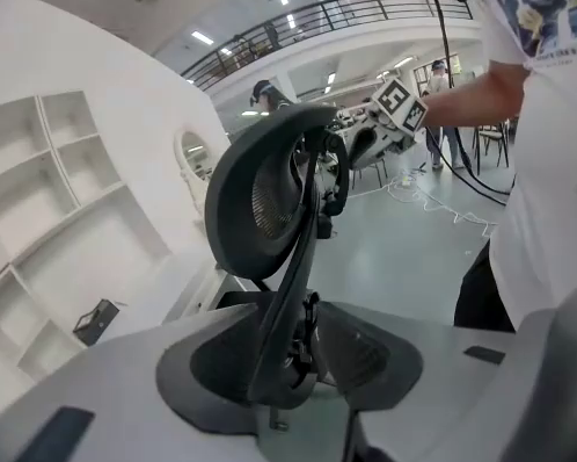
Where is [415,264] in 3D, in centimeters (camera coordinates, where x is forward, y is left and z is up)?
(104.2, -86.8, -24.0)

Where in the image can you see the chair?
(269, 188)

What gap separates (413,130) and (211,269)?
2.783 feet

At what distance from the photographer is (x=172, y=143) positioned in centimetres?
125.2

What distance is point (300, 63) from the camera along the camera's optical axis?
2570 mm

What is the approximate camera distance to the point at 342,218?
181.7 centimetres

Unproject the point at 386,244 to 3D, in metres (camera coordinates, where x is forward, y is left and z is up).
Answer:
(1.291, -0.781, -0.115)

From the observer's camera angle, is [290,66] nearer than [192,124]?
No

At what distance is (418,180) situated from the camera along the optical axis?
1854 mm

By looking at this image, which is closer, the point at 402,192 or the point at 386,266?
the point at 386,266

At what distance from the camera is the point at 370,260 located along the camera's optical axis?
4.043 feet

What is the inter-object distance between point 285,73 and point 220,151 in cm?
236.1

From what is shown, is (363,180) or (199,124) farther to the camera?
(363,180)

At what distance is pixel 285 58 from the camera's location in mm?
2556

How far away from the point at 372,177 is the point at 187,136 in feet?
8.184

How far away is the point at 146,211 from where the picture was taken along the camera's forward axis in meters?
0.862

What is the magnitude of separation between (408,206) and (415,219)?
0.258 metres

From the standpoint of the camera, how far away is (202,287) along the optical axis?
666 mm
